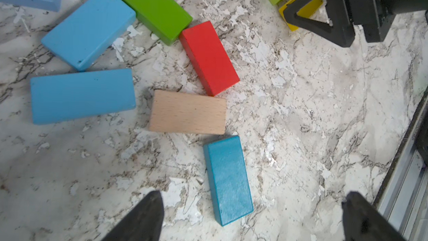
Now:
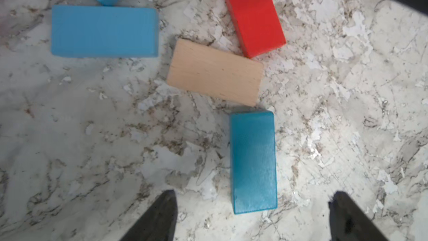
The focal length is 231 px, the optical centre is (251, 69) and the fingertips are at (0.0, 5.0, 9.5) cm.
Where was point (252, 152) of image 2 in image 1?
[227, 171]
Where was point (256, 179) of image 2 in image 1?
[234, 192]
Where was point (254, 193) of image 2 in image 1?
[234, 204]
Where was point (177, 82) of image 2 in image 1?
[158, 127]
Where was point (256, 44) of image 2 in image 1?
[218, 84]
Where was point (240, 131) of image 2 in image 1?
[214, 157]
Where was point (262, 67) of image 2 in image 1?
[225, 101]
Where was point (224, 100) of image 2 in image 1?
[198, 134]
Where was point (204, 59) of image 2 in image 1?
[179, 103]
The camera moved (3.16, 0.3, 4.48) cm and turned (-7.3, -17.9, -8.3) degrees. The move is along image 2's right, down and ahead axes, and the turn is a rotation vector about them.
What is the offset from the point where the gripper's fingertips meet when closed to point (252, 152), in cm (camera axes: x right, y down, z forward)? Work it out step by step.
Match in image 1: (227, 171)
Lens distortion: small
Without the rotation = (227, 171) rotated by (7.3, 17.9, 8.3) degrees = (287, 139)
Parallax in x = 287 − 252 = 35 px
Pixels from centre = 287 − 251 = 36 px
Depth = (focal length × move right − pixels from centre × move ahead) / parallax = (231 × 3.16 − 36 × 4.48) / 35 = (729.96 − 161.28) / 35 = 568.68 / 35 = 16.2 cm
Right of the camera ≈ 0.1 cm
Down from the camera ≈ 5.5 cm
Offset = (right, down, depth) − fingertips = (0.1, 5.5, 16.2) − (0.0, 5.0, 9.5) = (0.1, 0.5, 6.7) cm
Between the fingers? no
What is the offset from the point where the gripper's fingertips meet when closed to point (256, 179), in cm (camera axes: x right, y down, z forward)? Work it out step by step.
Match in image 1: (234, 192)
Lens distortion: small
Without the rotation = (234, 192) rotated by (7.3, 17.9, 8.3) degrees = (291, 159)
Parallax in x = 291 − 256 = 35 px
Pixels from centre = 291 − 251 = 40 px
Depth = (focal length × move right − pixels from centre × move ahead) / parallax = (231 × 3.16 − 40 × 4.48) / 35 = (729.96 − 179.2) / 35 = 550.76 / 35 = 15.7 cm
Right of the camera ≈ 0.3 cm
Down from the camera ≈ 7.0 cm
Offset = (right, down, depth) − fingertips = (0.3, 7.0, 15.7) − (0.0, 5.0, 9.5) = (0.3, 2.0, 6.2) cm
Between the fingers? no
